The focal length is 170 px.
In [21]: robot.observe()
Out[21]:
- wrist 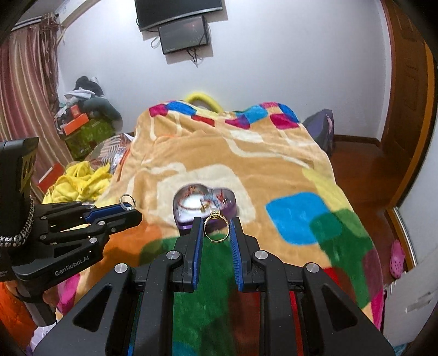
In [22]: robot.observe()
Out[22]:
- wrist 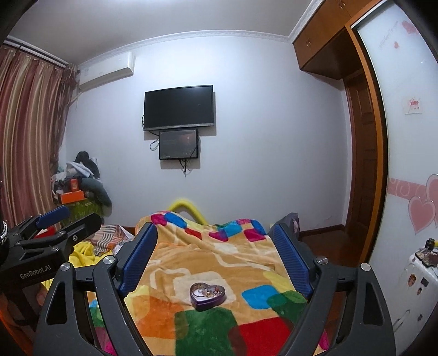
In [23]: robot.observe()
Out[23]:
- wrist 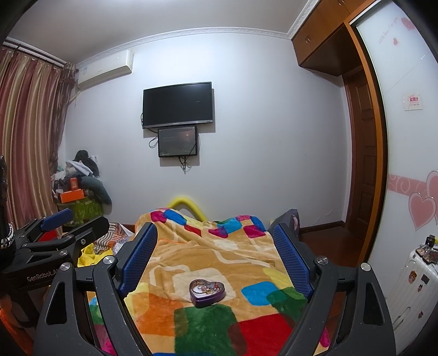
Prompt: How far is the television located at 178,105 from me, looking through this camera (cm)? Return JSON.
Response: {"value_cm": 153.1}

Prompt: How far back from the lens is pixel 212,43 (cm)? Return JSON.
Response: {"value_cm": 147.3}

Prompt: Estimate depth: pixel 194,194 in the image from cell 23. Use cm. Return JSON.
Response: {"value_cm": 174.5}

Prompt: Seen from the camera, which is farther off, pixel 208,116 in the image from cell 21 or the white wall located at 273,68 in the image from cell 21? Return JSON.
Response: {"value": "white wall located at 273,68 in the image from cell 21"}

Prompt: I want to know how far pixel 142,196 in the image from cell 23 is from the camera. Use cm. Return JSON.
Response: {"value_cm": 175.5}

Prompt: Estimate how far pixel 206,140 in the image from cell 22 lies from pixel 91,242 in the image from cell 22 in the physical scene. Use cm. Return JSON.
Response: {"value_cm": 139.5}

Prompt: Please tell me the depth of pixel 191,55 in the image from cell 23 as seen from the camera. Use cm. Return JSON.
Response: {"value_cm": 150.2}

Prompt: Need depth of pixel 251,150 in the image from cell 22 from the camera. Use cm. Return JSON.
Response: {"value_cm": 166.9}

